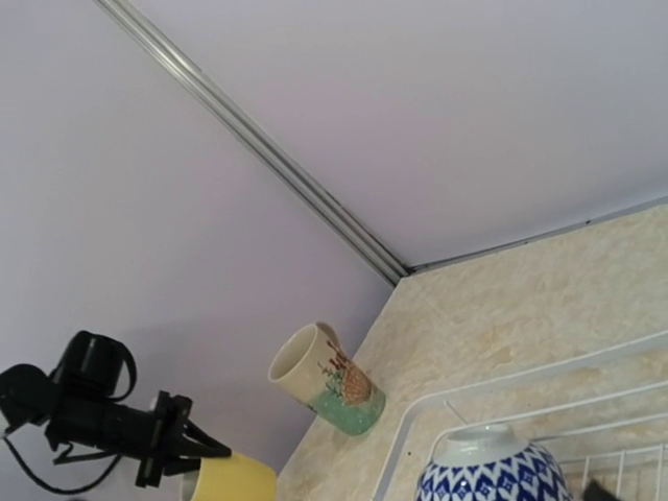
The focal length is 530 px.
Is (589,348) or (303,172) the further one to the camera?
(303,172)

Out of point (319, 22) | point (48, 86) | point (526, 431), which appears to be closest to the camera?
point (526, 431)

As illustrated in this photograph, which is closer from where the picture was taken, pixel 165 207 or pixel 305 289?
pixel 165 207

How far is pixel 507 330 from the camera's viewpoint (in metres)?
0.602

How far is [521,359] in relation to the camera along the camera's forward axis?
54.6 cm

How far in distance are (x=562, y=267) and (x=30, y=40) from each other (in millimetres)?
837

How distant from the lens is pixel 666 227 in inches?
19.78

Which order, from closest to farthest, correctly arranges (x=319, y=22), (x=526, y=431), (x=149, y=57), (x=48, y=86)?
(x=526, y=431) < (x=319, y=22) < (x=48, y=86) < (x=149, y=57)

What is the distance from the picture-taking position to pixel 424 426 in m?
0.592

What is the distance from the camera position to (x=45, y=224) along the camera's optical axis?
27.70 inches

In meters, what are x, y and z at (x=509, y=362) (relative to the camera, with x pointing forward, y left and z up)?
(0.557, -0.198, -0.122)

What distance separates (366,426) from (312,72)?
48.9 cm

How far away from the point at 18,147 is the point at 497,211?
2.305ft

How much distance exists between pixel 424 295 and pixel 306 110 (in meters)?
0.343

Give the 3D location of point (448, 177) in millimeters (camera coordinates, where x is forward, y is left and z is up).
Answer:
(748, -171, 104)

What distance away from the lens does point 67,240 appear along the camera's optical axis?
2.349 ft

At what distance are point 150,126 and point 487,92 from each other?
1.711 ft

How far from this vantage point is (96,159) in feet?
2.501

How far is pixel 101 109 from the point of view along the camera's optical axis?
2.567 ft

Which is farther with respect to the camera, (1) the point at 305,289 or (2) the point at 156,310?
(1) the point at 305,289

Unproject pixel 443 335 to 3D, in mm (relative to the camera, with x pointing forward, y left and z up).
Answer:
(707, -155, -114)

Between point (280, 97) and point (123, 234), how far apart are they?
31.6cm

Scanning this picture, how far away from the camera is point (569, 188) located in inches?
25.23
